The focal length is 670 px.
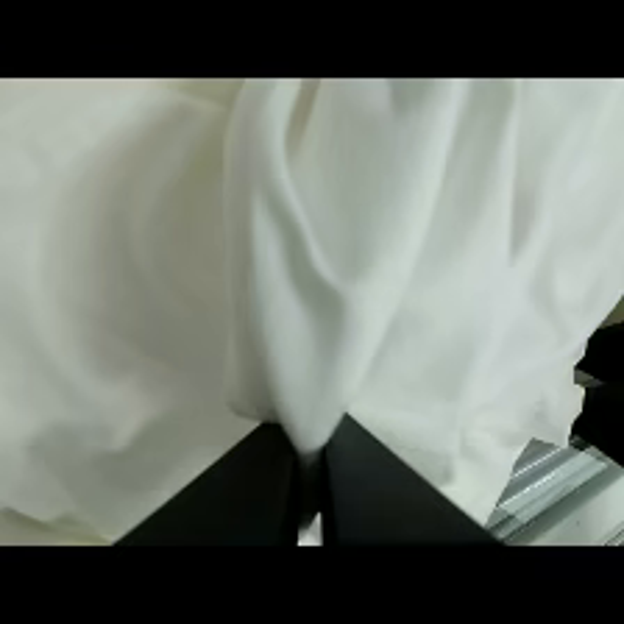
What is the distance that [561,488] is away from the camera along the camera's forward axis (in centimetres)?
48.3

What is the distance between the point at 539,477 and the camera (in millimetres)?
458

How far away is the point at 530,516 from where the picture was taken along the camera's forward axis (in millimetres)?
467

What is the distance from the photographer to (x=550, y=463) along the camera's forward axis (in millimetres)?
461

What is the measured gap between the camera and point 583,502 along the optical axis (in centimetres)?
51.4

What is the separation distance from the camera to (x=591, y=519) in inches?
20.96

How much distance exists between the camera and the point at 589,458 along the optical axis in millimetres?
497

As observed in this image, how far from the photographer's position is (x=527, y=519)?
46.5 centimetres

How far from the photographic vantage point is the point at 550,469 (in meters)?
0.46
